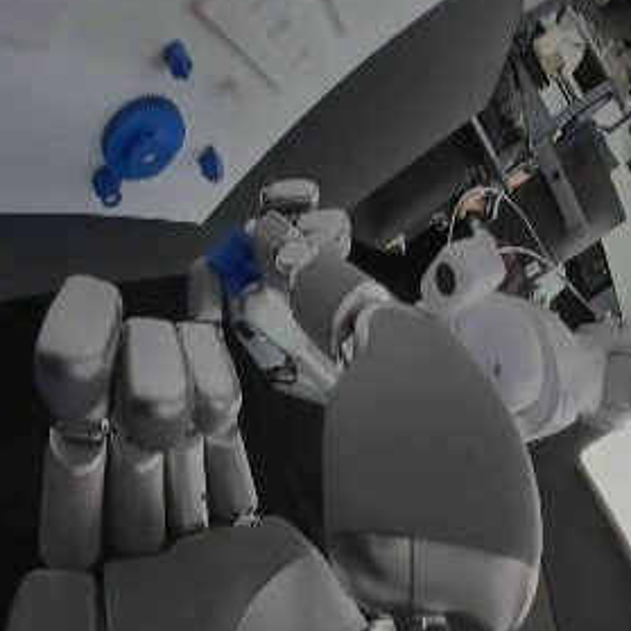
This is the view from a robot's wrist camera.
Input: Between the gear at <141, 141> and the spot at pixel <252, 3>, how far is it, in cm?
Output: 10 centimetres
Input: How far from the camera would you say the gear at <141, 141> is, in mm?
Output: 165 millimetres
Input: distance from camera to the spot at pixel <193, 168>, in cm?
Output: 26 centimetres
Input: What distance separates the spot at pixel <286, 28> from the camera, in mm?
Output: 175 millimetres
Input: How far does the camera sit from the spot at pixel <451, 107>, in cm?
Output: 47 centimetres
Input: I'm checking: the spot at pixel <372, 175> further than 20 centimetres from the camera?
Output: yes
